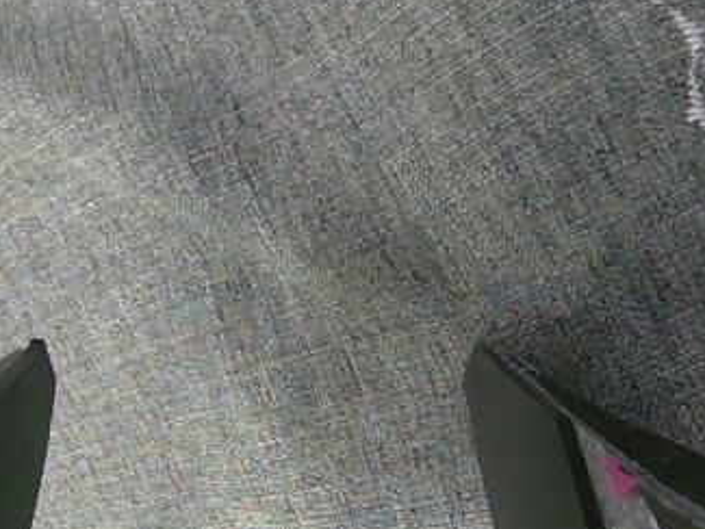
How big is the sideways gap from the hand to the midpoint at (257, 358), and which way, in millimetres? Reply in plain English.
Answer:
With respect to the gripper tips, the lateral displacement of the midpoint at (257, 358) is 1 millimeter to the left.
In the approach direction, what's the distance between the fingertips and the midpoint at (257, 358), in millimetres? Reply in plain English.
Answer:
Along the gripper's pointing direction, the midpoint at (257, 358) lies ahead of the fingertips by 17 millimeters.
